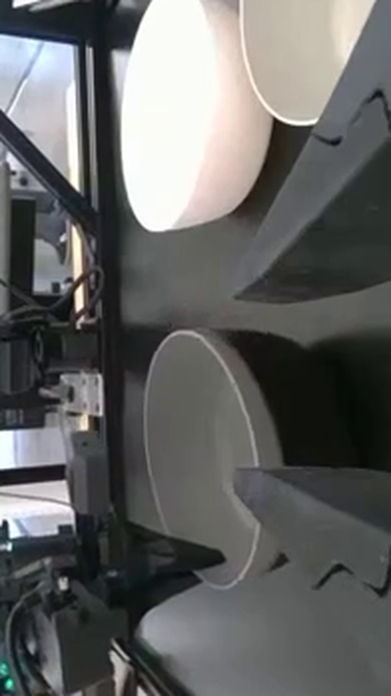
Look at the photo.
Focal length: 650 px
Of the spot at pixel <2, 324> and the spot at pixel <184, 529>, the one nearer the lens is the spot at pixel <184, 529>.
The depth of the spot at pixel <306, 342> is four hundred thirty-three millimetres.
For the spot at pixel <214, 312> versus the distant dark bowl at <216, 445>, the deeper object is the spot at pixel <214, 312>.
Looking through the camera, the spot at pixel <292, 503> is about eighty-one millimetres away.
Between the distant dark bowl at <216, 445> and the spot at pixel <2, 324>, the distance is three hundred seventy-two millimetres.
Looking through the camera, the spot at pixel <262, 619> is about four hundred eighty-one millimetres away.
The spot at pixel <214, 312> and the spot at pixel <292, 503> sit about four hundred sixty-eight millimetres from each other.
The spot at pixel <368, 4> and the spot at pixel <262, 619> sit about four hundred six millimetres from each other.
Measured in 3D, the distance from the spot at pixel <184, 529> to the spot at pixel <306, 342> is one hundred fifty-two millimetres.
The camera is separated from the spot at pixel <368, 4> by three hundred seventy-five millimetres.
